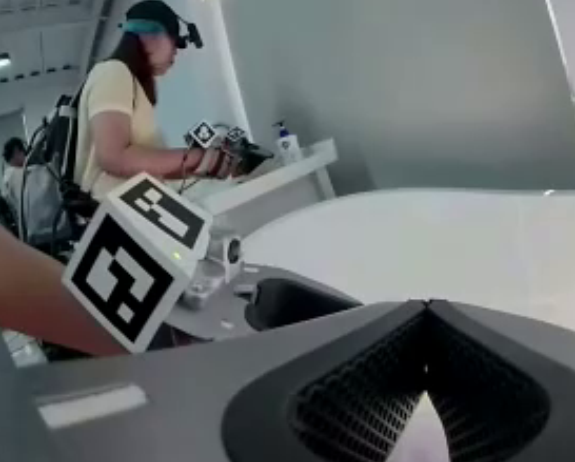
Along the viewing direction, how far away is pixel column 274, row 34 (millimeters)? Roughly 1307 mm.
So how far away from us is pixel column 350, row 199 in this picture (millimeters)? Roughly 887 mm.
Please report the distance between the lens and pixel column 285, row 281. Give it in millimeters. Its depth is about 276 mm.
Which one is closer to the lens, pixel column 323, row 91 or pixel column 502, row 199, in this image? Pretty sure it's pixel column 502, row 199.
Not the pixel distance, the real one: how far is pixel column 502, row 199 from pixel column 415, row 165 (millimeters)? 416 mm
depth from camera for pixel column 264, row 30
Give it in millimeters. The depth is 1351 mm.
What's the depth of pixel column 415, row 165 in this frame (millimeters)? 1026 mm.
